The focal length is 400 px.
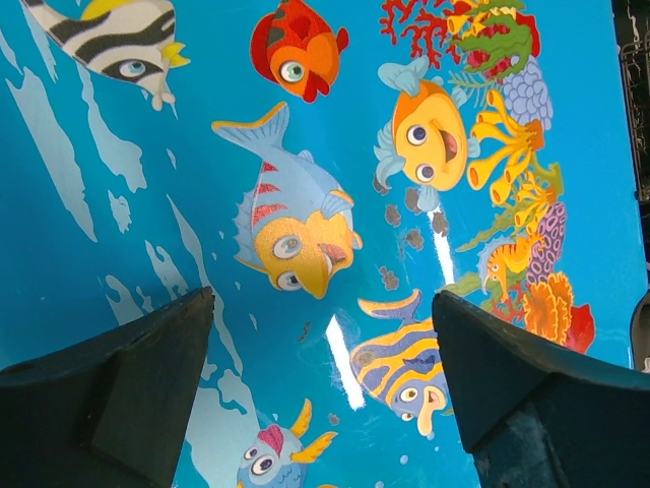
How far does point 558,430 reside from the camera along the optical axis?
69mm

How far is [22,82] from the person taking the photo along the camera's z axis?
0.118m

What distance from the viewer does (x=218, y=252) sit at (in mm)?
149

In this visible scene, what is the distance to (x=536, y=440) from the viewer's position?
7.6 centimetres

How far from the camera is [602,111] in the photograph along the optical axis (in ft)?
0.784

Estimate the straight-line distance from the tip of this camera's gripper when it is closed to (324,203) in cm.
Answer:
4.1

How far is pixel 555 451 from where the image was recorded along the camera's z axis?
70 millimetres

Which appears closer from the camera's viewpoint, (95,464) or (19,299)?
(95,464)

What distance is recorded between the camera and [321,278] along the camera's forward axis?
0.552 ft

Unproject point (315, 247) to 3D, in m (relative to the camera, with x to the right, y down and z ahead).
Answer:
(-0.005, 0.000, 0.166)

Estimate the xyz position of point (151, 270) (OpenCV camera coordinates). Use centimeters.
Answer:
(-6.1, 0.8, 13.9)

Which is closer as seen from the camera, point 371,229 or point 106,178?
point 106,178

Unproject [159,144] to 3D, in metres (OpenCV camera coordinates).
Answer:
(-0.058, -0.036, 0.136)

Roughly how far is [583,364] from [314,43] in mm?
143

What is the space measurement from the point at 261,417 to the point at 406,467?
0.275ft

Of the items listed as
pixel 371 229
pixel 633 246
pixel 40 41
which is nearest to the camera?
pixel 40 41

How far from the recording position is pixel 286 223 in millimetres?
159

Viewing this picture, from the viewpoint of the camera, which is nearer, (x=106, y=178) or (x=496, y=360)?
(x=496, y=360)

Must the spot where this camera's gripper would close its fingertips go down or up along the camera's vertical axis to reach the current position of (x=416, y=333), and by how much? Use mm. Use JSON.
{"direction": "down", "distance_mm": 22}

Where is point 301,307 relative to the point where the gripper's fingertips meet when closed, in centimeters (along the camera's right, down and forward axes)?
(-0.9, 0.6, 1.7)

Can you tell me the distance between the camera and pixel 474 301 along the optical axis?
205 mm

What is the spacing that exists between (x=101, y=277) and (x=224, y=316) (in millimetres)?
45

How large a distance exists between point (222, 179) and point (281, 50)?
0.056m

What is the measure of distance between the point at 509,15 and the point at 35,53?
207mm

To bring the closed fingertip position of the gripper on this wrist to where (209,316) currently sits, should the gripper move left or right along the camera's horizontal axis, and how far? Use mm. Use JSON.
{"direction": "left", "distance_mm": 41}

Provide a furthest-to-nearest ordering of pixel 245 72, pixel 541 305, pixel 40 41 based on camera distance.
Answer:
pixel 541 305
pixel 245 72
pixel 40 41

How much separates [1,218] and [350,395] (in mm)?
147
